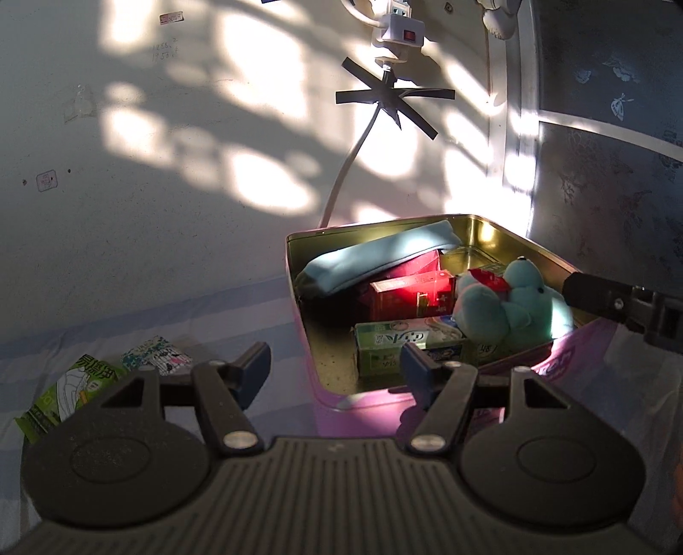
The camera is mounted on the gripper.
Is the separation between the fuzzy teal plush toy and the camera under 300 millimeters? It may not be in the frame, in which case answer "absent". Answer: Yep.
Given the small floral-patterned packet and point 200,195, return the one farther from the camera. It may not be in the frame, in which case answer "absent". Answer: Point 200,195.
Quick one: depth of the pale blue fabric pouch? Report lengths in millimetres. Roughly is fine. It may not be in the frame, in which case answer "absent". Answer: 341 millimeters.
